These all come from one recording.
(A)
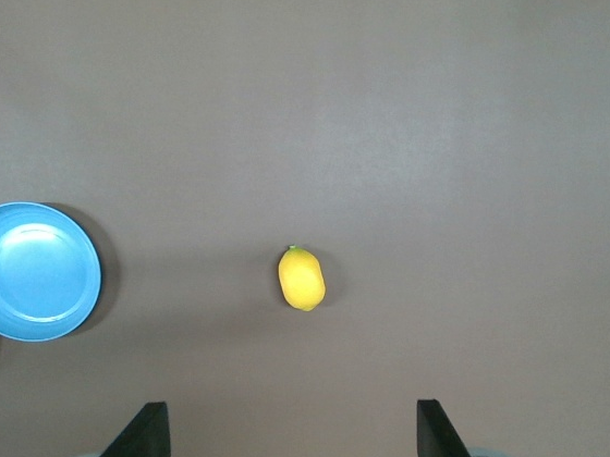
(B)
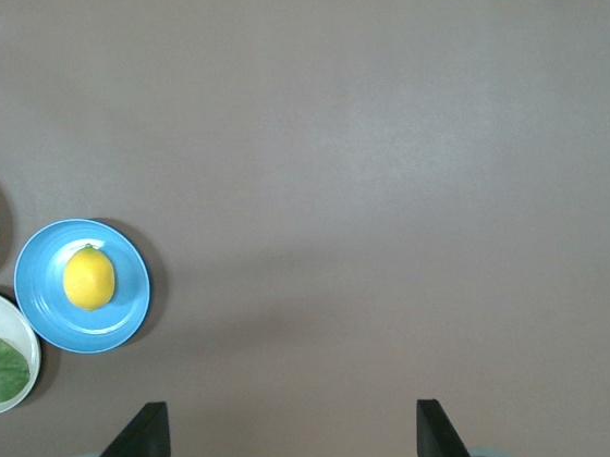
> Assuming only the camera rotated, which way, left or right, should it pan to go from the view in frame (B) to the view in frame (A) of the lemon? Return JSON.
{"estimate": "left"}
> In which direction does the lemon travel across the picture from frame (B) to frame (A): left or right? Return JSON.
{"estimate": "right"}
